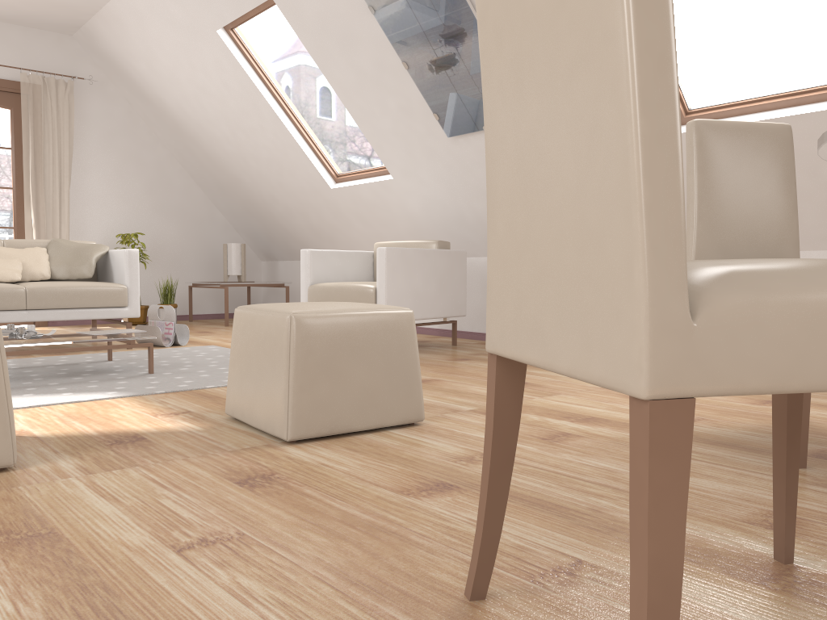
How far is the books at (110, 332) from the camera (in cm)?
358.8
